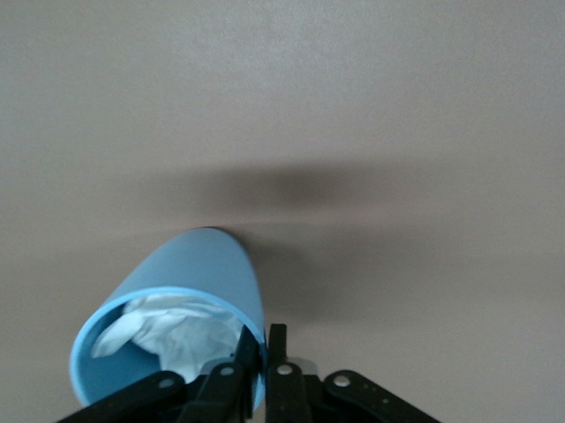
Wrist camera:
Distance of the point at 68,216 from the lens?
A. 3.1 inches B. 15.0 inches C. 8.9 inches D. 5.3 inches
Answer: C.
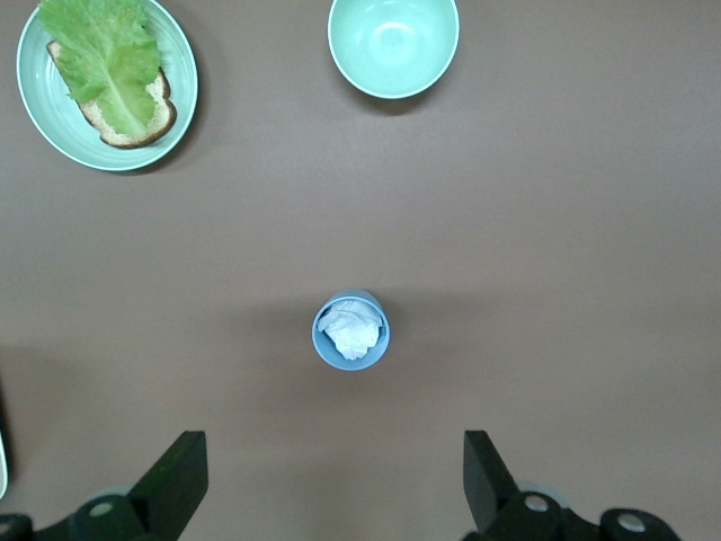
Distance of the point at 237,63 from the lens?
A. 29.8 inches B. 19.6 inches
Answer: B.
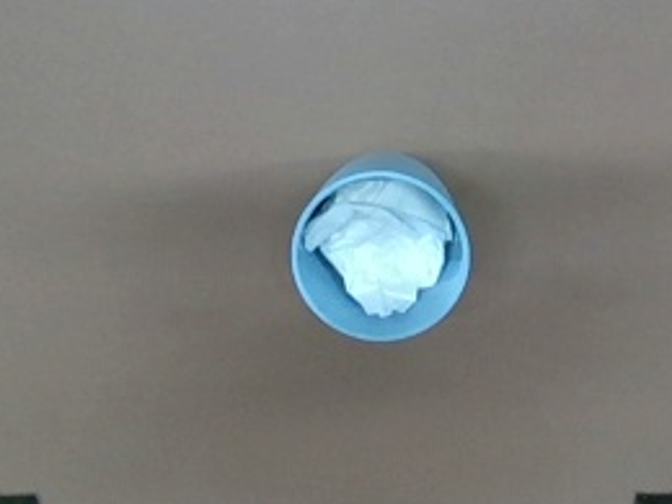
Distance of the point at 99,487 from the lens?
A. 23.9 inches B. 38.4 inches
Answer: A.
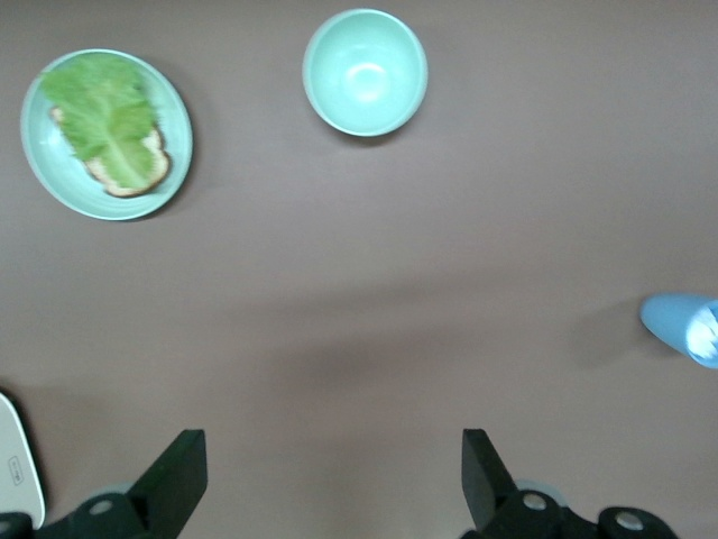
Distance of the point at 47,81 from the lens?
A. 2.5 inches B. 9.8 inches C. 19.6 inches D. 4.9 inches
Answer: C.
